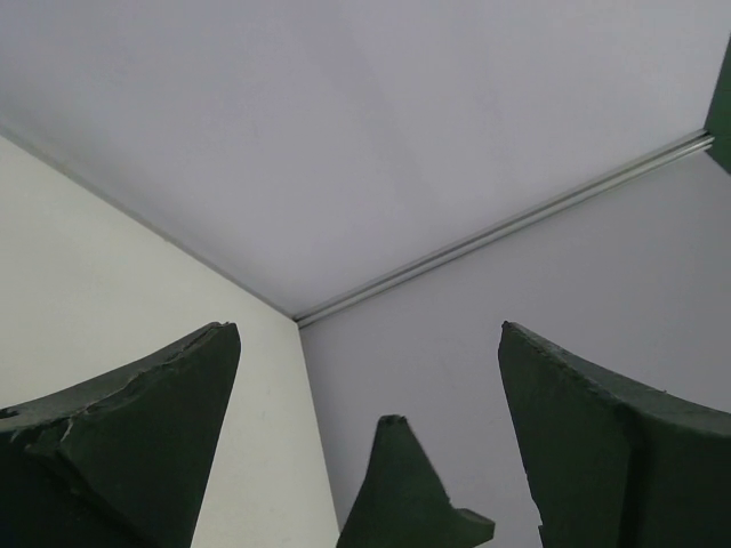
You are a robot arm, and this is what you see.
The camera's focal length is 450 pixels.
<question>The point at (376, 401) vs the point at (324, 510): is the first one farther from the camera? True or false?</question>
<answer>true</answer>
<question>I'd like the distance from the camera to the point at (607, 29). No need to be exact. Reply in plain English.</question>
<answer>Estimated at 63cm.</answer>
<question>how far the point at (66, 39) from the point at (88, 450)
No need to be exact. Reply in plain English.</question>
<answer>About 56cm.</answer>
